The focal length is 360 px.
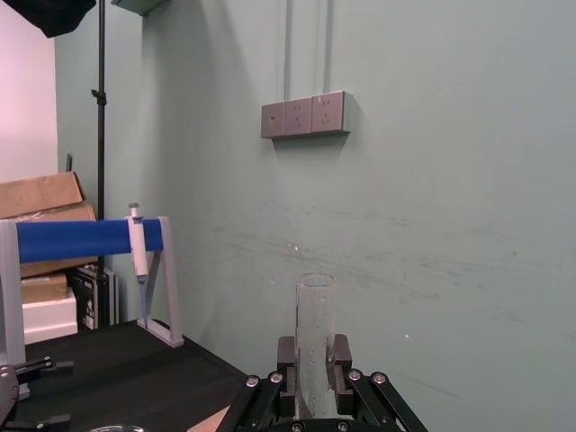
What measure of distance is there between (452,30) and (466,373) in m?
0.65

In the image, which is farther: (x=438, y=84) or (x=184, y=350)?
(x=184, y=350)

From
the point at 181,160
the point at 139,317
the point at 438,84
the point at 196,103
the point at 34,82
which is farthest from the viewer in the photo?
the point at 34,82

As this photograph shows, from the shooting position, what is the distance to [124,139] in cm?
165.3

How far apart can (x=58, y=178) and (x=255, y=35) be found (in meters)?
1.23

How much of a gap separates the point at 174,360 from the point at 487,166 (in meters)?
0.70

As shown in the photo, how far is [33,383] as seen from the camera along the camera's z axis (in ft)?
1.98

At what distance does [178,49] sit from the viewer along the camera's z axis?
4.287ft

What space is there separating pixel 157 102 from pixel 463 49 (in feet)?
3.86

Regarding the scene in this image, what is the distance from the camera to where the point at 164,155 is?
1407mm

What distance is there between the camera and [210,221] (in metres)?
1.21

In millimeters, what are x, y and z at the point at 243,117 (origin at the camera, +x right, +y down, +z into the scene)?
(-145, -315, 1069)

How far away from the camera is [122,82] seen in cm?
165.2

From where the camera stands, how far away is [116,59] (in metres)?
1.69

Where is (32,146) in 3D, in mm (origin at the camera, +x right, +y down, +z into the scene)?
(-1701, -497, 2308)

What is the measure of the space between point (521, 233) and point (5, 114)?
109.90 inches

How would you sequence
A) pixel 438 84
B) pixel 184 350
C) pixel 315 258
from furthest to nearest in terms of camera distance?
pixel 315 258 → pixel 184 350 → pixel 438 84

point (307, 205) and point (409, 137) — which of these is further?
point (307, 205)

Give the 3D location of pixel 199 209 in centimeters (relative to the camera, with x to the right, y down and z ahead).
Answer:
(-32.5, -4.4, 125.0)

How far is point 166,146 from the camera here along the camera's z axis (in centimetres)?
139.3

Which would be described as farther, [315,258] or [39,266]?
[39,266]

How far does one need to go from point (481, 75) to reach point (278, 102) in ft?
1.68

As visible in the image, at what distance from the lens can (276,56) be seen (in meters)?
0.97
